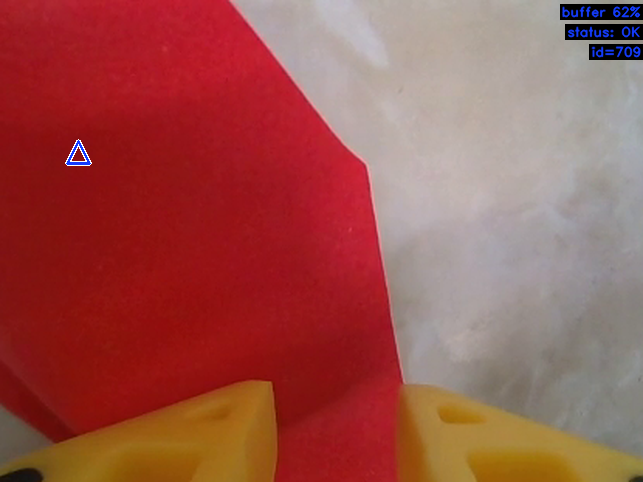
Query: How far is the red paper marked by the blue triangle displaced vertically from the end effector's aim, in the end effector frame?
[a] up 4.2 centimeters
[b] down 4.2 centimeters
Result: [a] up 4.2 centimeters
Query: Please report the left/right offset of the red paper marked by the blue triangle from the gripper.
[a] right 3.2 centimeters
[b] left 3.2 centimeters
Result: [b] left 3.2 centimeters
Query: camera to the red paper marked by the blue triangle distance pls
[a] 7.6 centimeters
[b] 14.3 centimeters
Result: [a] 7.6 centimeters
